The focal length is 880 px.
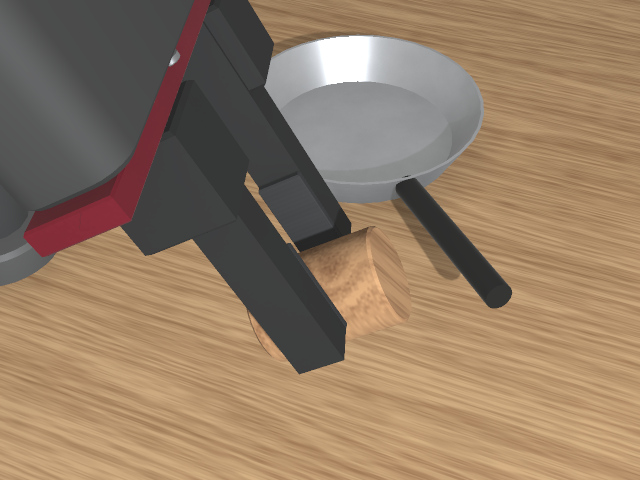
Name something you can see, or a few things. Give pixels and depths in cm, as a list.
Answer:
- pan (386,129): 89.2 cm

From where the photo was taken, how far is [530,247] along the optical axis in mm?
778

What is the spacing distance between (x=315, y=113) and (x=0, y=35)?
0.789 meters

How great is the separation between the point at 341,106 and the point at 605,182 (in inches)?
10.89

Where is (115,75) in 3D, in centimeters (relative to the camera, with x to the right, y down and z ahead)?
(-3.5, -2.9, 15.2)

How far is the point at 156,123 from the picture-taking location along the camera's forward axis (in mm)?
166

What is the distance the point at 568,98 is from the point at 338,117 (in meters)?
0.245

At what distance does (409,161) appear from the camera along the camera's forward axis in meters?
0.857

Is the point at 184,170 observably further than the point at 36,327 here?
No

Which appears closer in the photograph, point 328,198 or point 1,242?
point 328,198

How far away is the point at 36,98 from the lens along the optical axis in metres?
0.137

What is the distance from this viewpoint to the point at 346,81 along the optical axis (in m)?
0.951

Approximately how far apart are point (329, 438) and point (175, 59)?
503 millimetres

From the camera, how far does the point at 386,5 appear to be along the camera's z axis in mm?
1066

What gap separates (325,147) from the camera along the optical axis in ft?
2.868

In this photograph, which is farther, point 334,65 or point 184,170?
point 334,65

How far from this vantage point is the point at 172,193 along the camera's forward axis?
17.6 cm

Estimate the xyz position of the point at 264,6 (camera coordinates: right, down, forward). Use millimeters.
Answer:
(-68, -285, 1071)
